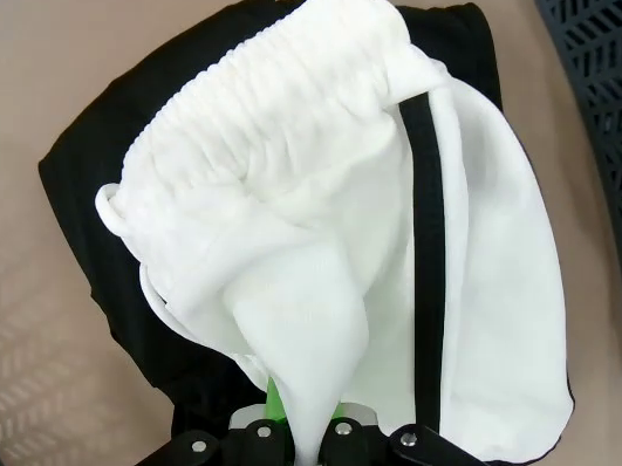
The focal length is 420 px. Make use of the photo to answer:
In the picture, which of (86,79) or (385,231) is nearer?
(385,231)

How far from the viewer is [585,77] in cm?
19.8

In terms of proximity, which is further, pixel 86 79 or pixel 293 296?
pixel 86 79

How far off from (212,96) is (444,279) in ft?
0.289

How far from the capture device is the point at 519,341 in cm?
15.1

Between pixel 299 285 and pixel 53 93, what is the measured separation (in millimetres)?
182

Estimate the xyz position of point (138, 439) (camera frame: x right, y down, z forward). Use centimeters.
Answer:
(-10.0, 12.1, 21.3)

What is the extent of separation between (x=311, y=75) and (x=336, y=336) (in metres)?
0.072

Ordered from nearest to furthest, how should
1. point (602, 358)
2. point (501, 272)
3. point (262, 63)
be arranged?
1. point (262, 63)
2. point (501, 272)
3. point (602, 358)

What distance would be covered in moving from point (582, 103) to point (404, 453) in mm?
227

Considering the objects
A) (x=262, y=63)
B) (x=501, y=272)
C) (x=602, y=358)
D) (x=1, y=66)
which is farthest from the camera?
(x=602, y=358)

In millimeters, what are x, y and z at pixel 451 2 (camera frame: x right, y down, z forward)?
(79, -128, 204)

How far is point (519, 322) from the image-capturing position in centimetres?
14.8

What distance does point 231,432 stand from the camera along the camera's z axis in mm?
101

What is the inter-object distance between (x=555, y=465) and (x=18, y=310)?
1.220 ft

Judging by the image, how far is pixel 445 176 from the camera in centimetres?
11.9

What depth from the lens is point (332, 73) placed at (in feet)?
0.366

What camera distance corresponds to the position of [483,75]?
182mm

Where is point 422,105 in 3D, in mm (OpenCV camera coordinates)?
(32, -36, 115)

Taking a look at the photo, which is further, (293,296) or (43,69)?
(43,69)

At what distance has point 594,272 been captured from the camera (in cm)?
22.5

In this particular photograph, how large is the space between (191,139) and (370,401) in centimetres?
11.0

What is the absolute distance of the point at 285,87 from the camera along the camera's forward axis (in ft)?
0.362
